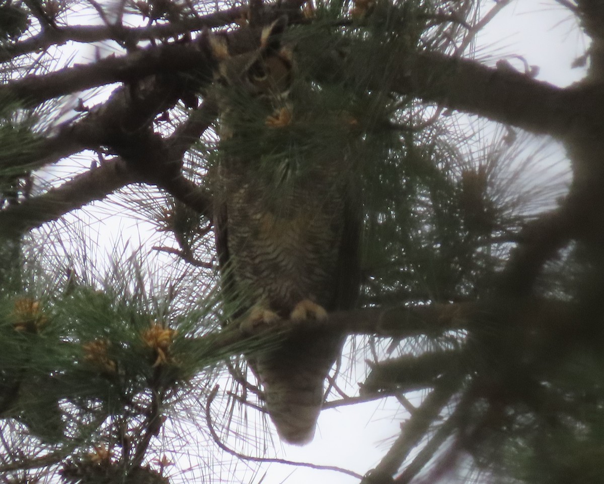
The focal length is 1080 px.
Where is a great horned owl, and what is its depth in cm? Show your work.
Position in the image: (281, 224)
Edge pixels: (257, 30), (308, 438)
Size in pixels = sqrt((308 - 257)^2 + (438 - 30)^2) = 411 px
True size: about 59.3 cm
Distance from the camera = focal length * true size / size in pixels = 1080 * 59.3 / 411 = 155.8 cm
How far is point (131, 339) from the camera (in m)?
1.076
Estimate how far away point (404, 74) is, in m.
1.055
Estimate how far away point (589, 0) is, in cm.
101.3
